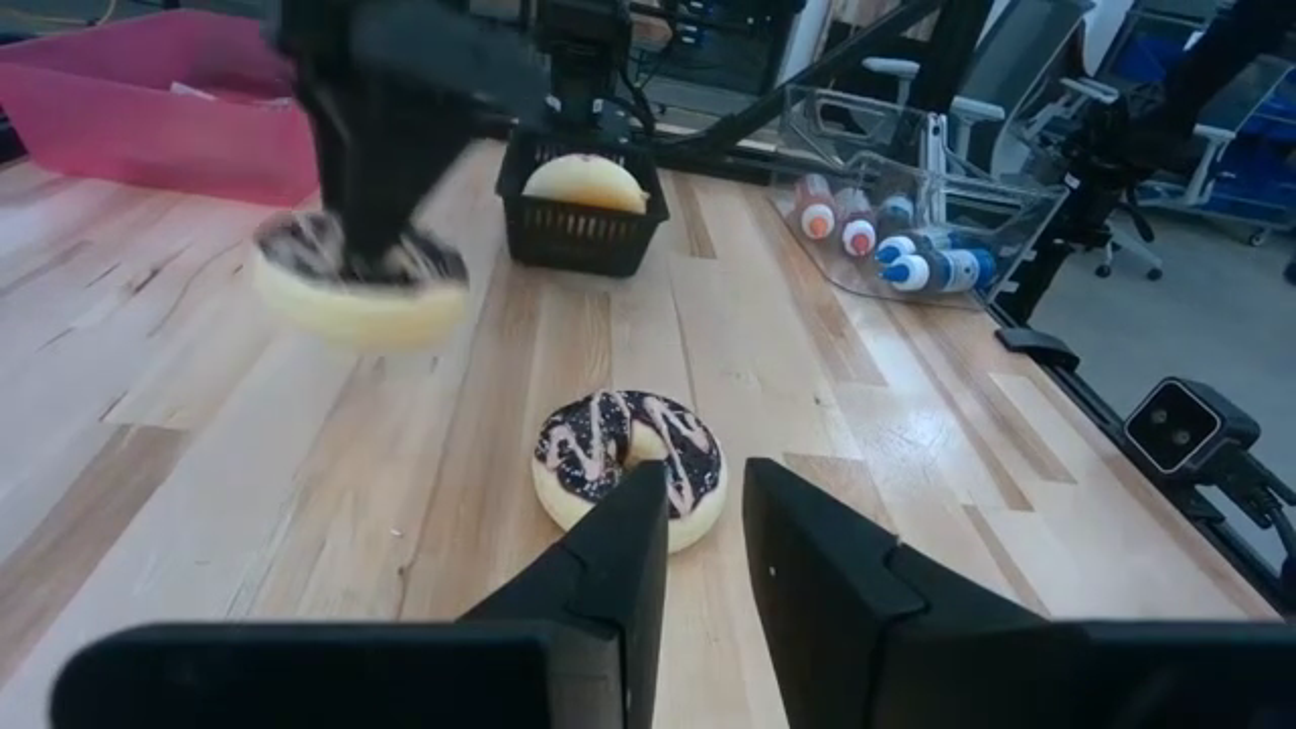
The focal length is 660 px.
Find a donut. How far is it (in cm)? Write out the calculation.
Position in the image: (618, 428)
Edges: (537, 447), (726, 486)
Span in pixels = √((726 - 537)² + (486 - 447)²) = 193 px
Actual span ≈ 7.9 cm
Distance = focal length · actual span / span in pixels = 660 · 7.9 / 193 = 27.0 cm
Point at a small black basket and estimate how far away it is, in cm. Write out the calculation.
Position in the image: (570, 235)
Edges: (497, 192), (662, 220)
Span in pixels = √((662 - 497)² + (220 - 192)²) = 167 px
Actual span ≈ 10.7 cm
Distance = focal length · actual span / span in pixels = 660 · 10.7 / 167 = 42.3 cm
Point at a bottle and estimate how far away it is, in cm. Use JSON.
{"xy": [938, 272], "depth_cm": 52.6}
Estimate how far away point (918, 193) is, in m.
0.519
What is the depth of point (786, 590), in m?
0.083
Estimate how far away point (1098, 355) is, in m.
2.612
